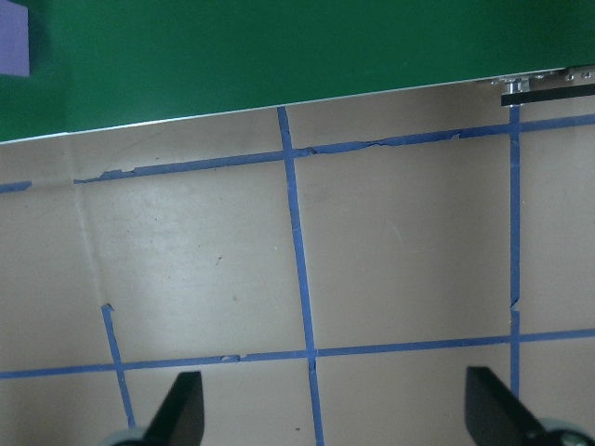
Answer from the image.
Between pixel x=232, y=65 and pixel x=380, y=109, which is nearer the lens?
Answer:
pixel x=232, y=65
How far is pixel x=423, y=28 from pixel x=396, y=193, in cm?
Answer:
17.0 centimetres
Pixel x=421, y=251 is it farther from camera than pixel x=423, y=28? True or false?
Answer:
true
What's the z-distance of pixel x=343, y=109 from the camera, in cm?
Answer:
45.5 centimetres
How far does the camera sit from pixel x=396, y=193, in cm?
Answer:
47.1 centimetres
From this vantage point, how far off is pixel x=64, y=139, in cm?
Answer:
48.3 centimetres
